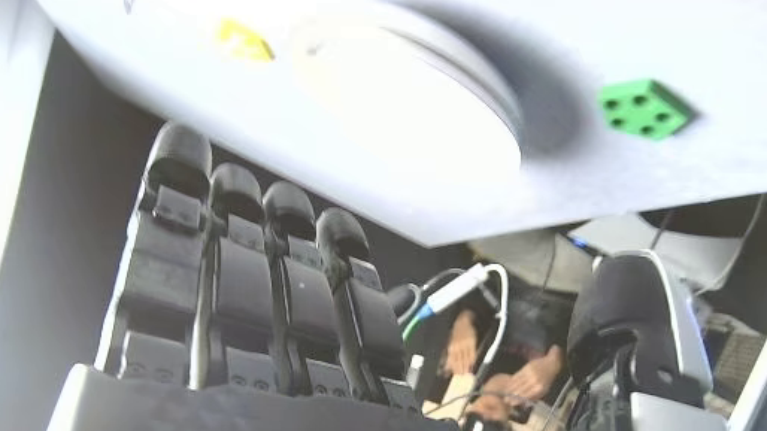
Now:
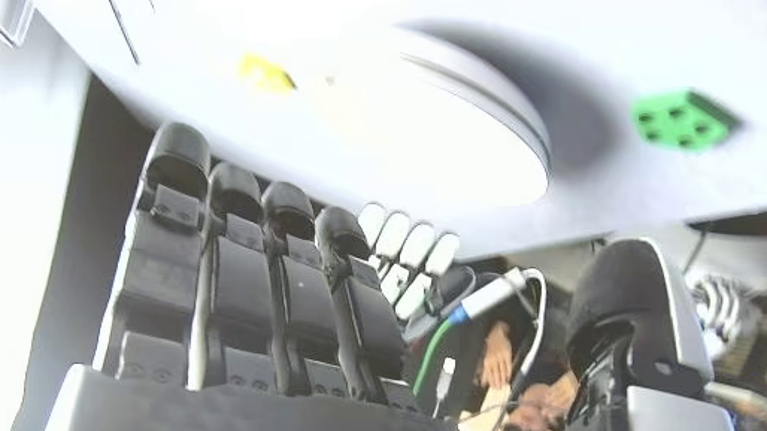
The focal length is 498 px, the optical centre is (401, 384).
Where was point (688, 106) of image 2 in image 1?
[650, 95]
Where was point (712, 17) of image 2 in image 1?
[675, 9]
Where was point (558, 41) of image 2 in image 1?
[534, 24]
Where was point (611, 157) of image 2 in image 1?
[578, 143]
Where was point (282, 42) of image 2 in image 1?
[263, 10]
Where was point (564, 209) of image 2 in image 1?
[533, 196]
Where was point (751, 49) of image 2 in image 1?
[709, 42]
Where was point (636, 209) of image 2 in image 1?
[599, 197]
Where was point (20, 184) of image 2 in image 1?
out of view
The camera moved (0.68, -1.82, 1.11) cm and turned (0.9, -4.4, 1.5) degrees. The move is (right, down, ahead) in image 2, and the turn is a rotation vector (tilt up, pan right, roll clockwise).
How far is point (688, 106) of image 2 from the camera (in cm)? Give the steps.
Match in image 1: (650, 95)
Lens distortion: too large to triangulate
Estimated depth ≈ 26.6 cm
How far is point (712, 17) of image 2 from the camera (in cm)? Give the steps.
Match in image 1: (675, 9)
Lens distortion: too large to triangulate
Estimated depth ≈ 21.3 cm
